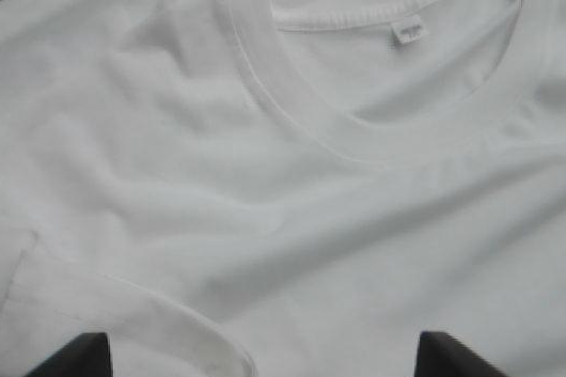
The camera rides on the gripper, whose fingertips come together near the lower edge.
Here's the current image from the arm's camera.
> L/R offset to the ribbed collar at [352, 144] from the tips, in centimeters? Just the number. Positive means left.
-4.5
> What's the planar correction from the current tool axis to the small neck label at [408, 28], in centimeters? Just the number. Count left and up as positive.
(-7.5, 7.2)
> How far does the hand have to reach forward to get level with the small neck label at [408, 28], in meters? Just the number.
0.189
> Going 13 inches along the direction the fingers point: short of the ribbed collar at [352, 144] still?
No.
